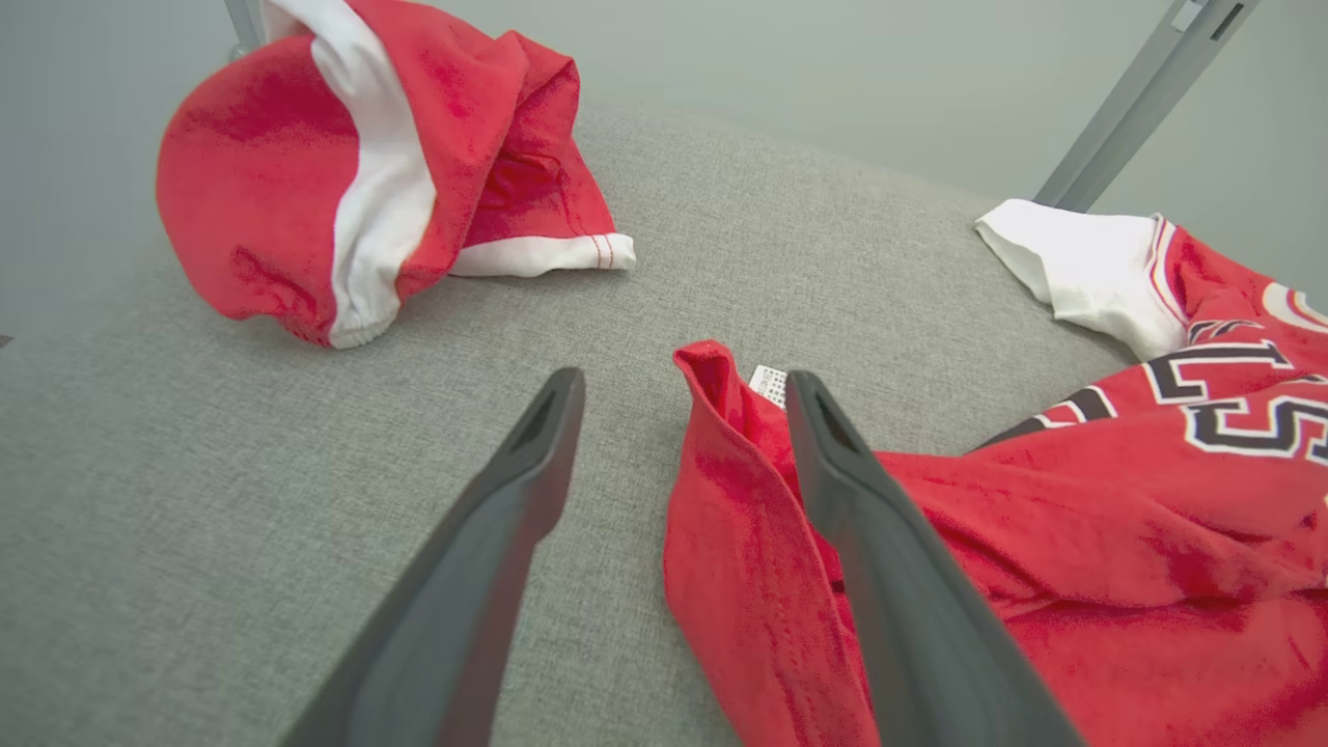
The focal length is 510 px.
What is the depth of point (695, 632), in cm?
13.6
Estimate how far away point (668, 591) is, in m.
0.14
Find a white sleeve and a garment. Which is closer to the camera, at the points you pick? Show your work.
White sleeve: at (1085, 260), depth ≈ 26.1 cm
Garment: at (370, 167), depth ≈ 16.6 cm
Compare the depths: 16.6 < 26.1
Closer: garment
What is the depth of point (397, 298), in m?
0.17
